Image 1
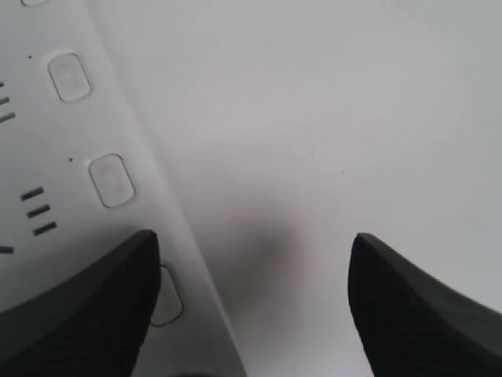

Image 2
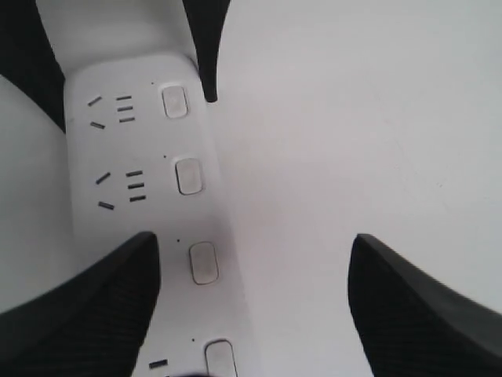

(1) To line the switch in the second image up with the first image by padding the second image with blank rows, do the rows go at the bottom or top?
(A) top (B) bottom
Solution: A
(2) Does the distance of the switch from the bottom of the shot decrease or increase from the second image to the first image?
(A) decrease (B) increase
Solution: A
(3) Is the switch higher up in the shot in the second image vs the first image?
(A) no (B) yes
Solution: B
